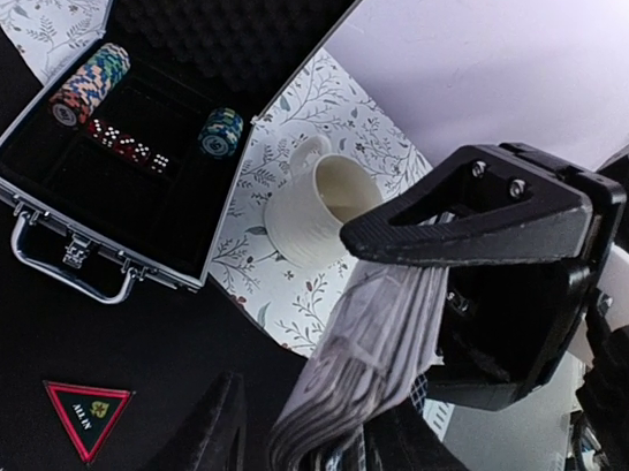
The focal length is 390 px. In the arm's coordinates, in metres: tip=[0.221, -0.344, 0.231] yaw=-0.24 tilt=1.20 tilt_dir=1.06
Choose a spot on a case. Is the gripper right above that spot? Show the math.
Case: pixel (226, 4)
Spot straight below the gripper: (304, 388)
Gap right in the image ≈ -0.031 m
Gap up in the image ≈ 0.322 m
Image right, in the arm's axes = (cos(yaw), sin(yaw)) = (cos(-0.24), sin(-0.24)) = (0.971, -0.238)
Image up, in the arm's axes = (-sin(yaw), cos(yaw)) = (0.238, 0.971)
Move = gap right · image right + gap up · image up = -0.031 · (0.971, -0.238) + 0.322 · (0.238, 0.971) = (0.047, 0.320) m
Goal = tip + move = (0.221, -0.344) + (0.047, 0.320) = (0.268, -0.024) m
Distance to move = √(0.047² + 0.320²) = 0.323 m
Lined up (within 0.02 m)? 0.323 ≥ 0.02, so no
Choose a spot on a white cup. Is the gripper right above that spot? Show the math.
White cup: pixel (331, 189)
Spot straight below the gripper: (304, 388)
Gap right in the image ≈ 0.152 m
Gap up in the image ≈ 0.243 m
Image right, in the arm's axes = (cos(yaw), sin(yaw)) = (cos(-0.24), sin(-0.24)) = (0.971, -0.238)
Image up, in the arm's axes = (-sin(yaw), cos(yaw)) = (0.238, 0.971)
Move = gap right · image right + gap up · image up = 0.152 · (0.971, -0.238) + 0.243 · (0.238, 0.971) = (0.205, 0.200) m
Goal = tip + move = (0.221, -0.344) + (0.205, 0.200) = (0.426, -0.144) m
Distance to move = √(0.205² + 0.200²) = 0.286 m
Lined up (within 0.02 m)? 0.286 ≥ 0.02, so no
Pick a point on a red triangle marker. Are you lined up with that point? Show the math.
Red triangle marker: pixel (90, 410)
Spot straight below the gripper: (304, 388)
Gap right in the image ≈ -0.032 m
Gap up in the image ≈ -0.004 m
Image right, in the arm's axes = (cos(yaw), sin(yaw)) = (cos(-0.24), sin(-0.24)) = (0.971, -0.238)
Image up, in the arm's axes = (-sin(yaw), cos(yaw)) = (0.238, 0.971)
Move = gap right · image right + gap up · image up = -0.032 · (0.971, -0.238) + (-0.004) · (0.238, 0.971) = (-0.032, 0.004) m
Goal = tip + move = (0.221, -0.344) + (-0.032, 0.004) = (0.189, -0.340) m
Distance to move = √((-0.032)² + 0.004²) = 0.032 m
Lined up (within 0.02 m)? 0.032 ≥ 0.02, so no
